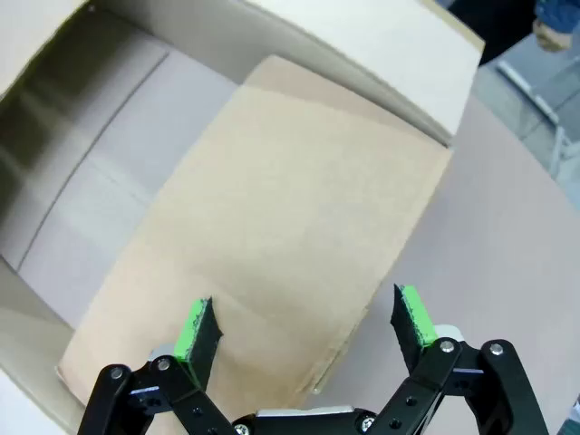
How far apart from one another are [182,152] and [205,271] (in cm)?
12.6

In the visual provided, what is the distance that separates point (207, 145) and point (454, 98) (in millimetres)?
142

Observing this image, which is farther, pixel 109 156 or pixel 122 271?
pixel 109 156

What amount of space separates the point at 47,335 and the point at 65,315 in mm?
41

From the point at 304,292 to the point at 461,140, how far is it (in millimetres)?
228

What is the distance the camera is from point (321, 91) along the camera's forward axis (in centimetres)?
17.5

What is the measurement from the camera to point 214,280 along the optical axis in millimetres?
152

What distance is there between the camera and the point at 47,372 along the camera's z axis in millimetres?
140

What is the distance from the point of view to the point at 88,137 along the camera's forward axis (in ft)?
0.764

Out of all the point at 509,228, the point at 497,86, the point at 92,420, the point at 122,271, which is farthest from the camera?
the point at 497,86

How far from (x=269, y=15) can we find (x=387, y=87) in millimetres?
77

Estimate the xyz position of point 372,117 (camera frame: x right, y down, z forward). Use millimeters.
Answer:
(44, -59, 171)

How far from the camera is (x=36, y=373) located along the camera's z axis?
0.432 ft

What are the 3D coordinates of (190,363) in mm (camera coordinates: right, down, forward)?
(-34, 47, 102)

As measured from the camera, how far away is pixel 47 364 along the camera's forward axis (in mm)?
147

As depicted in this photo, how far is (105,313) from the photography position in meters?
0.148

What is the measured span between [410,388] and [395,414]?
0.011 m

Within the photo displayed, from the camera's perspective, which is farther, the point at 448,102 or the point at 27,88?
the point at 27,88

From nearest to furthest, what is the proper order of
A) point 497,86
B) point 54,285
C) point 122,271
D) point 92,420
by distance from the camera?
point 92,420, point 122,271, point 54,285, point 497,86

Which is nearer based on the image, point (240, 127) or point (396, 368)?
point (240, 127)

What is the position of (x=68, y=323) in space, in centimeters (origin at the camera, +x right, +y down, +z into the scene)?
(-17.9, 8.0, 21.6)

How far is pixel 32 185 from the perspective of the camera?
0.222 m

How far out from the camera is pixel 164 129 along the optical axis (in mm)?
242
